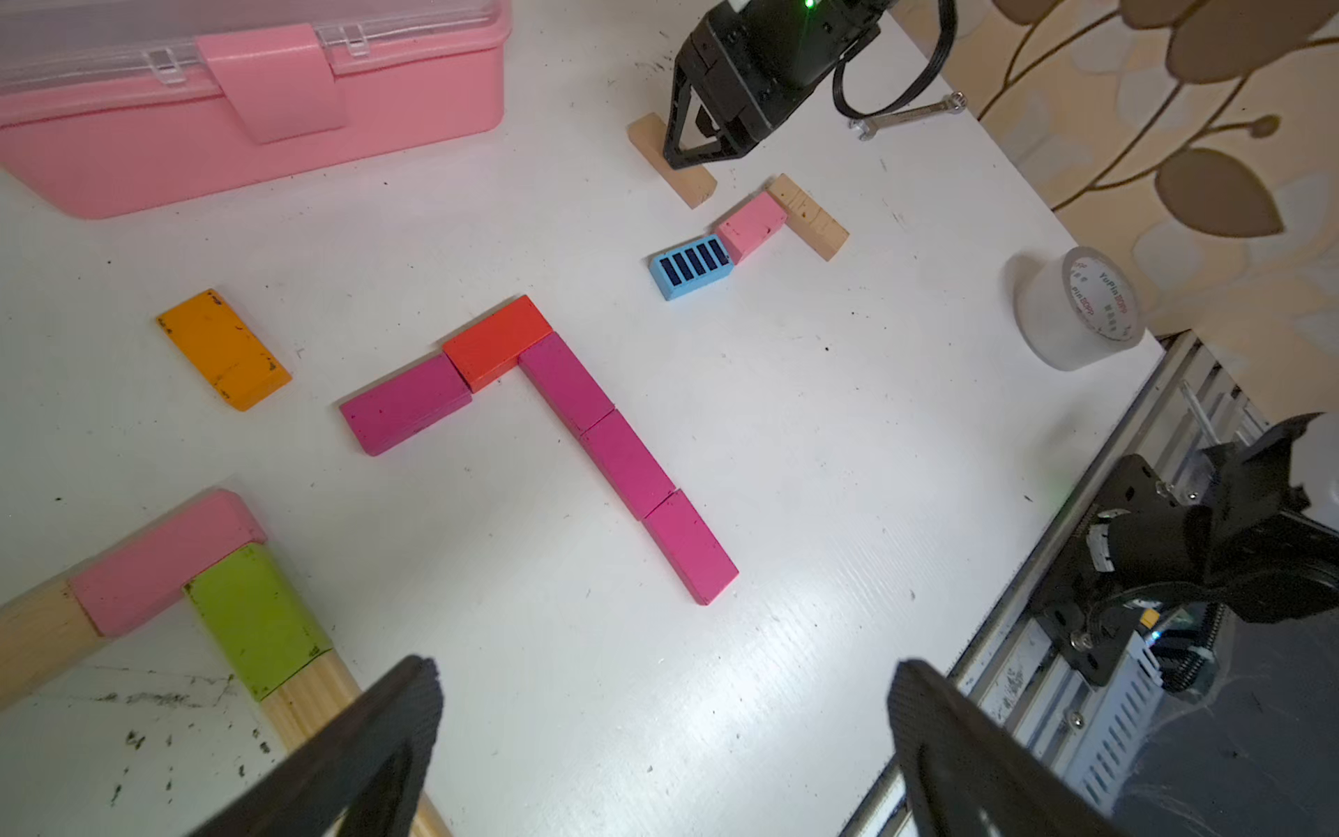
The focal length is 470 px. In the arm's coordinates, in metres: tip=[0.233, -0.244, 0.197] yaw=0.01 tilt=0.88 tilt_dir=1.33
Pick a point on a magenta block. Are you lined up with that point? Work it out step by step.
Magenta block: at (406, 402)
Spot straight below the gripper: (576, 639)
Offset right in the image ≈ -0.102 m
Offset up in the image ≈ 0.114 m
Image right, in the arm's axes = (cos(yaw), sin(yaw)) = (cos(0.01), sin(0.01)) = (1.000, 0.010)
Image up, in the arm's axes = (-sin(yaw), cos(yaw)) = (-0.010, 1.000)
Move = offset right * image right + offset up * image up = -0.102 * (1.000, 0.010) + 0.114 * (-0.010, 1.000) = (-0.103, 0.113) m
New position = tip + move = (0.233, -0.244) + (-0.103, 0.113) = (0.130, -0.131) m
Length of the move = sqrt((-0.103)^2 + 0.113^2) = 0.153 m
Lined up (within 0.02 m)? 0.153 >= 0.02, so no
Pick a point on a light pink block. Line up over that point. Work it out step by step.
Light pink block: at (167, 561)
Spot straight below the gripper: (576, 639)
Offset right in the image ≈ -0.186 m
Offset up in the image ≈ 0.034 m
Image right, in the arm's axes = (cos(yaw), sin(yaw)) = (cos(0.01), sin(0.01)) = (1.000, 0.010)
Image up, in the arm's axes = (-sin(yaw), cos(yaw)) = (-0.010, 1.000)
Move = offset right * image right + offset up * image up = -0.186 * (1.000, 0.010) + 0.034 * (-0.010, 1.000) = (-0.186, 0.032) m
New position = tip + move = (0.233, -0.244) + (-0.186, 0.032) = (0.047, -0.212) m
Length of the move = sqrt((-0.186)^2 + 0.032^2) = 0.189 m
Lined up before moving (within 0.02 m)? 0.189 >= 0.02, so no
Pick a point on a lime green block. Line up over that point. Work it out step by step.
Lime green block: at (254, 616)
Spot straight below the gripper: (576, 639)
Offset right in the image ≈ -0.147 m
Offset up in the image ≈ 0.012 m
Image right, in the arm's axes = (cos(yaw), sin(yaw)) = (cos(0.01), sin(0.01)) = (1.000, 0.010)
Image up, in the arm's axes = (-sin(yaw), cos(yaw)) = (-0.010, 1.000)
Move = offset right * image right + offset up * image up = -0.147 * (1.000, 0.010) + 0.012 * (-0.010, 1.000) = (-0.147, 0.011) m
New position = tip + move = (0.233, -0.244) + (-0.147, 0.011) = (0.086, -0.233) m
Length of the move = sqrt((-0.147)^2 + 0.011^2) = 0.147 m
Lined up before moving (within 0.02 m)? 0.147 >= 0.02, so no
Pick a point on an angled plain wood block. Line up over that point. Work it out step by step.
Angled plain wood block: at (808, 217)
Spot straight below the gripper: (576, 639)
Offset right in the image ≈ 0.163 m
Offset up in the image ≈ 0.290 m
Image right, in the arm's axes = (cos(yaw), sin(yaw)) = (cos(0.01), sin(0.01)) = (1.000, 0.010)
Image up, in the arm's axes = (-sin(yaw), cos(yaw)) = (-0.010, 1.000)
Move = offset right * image right + offset up * image up = 0.163 * (1.000, 0.010) + 0.290 * (-0.010, 1.000) = (0.160, 0.292) m
New position = tip + move = (0.233, -0.244) + (0.160, 0.292) = (0.393, 0.048) m
Length of the move = sqrt(0.160^2 + 0.292^2) = 0.333 m
Lined up before moving (within 0.02 m)? 0.333 >= 0.02, so no
